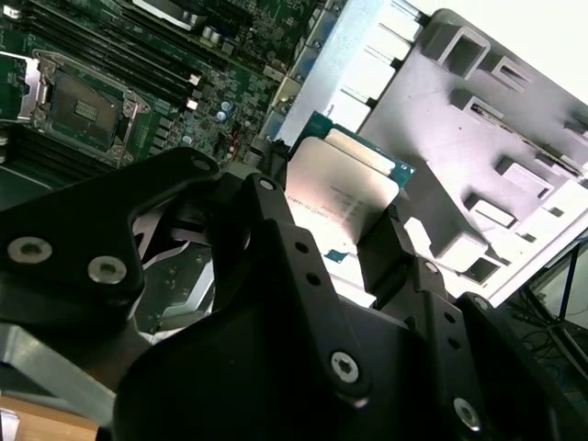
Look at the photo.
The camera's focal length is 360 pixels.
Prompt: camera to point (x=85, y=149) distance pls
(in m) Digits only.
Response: 0.345

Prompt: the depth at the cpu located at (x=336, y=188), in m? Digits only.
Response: 0.144

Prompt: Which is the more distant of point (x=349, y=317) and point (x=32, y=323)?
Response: point (x=349, y=317)

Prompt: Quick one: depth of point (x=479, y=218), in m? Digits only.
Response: 0.395

